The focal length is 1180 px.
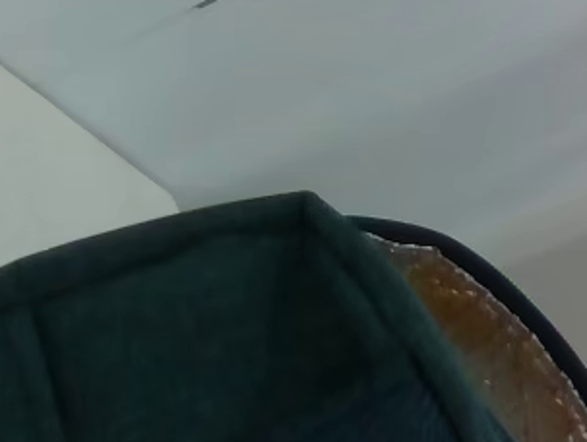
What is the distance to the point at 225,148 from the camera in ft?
2.642

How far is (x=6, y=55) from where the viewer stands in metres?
0.587

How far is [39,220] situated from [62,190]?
0.169 ft

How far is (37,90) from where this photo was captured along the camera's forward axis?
0.634 meters

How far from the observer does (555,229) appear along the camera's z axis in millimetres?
1335

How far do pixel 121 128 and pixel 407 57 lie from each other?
18.8 cm

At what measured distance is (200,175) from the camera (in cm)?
83.7

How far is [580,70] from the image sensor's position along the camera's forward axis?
2.926ft

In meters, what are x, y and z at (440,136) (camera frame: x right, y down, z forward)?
(0.112, -0.065, 0.930)

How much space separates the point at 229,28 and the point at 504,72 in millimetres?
271

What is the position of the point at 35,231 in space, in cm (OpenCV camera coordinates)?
(-12.2, 0.5, 55.2)

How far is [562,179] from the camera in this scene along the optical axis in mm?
1158

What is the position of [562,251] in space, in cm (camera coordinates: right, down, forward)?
(30.4, 3.4, 139.6)

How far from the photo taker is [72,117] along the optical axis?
0.679m

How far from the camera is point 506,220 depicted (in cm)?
123.1
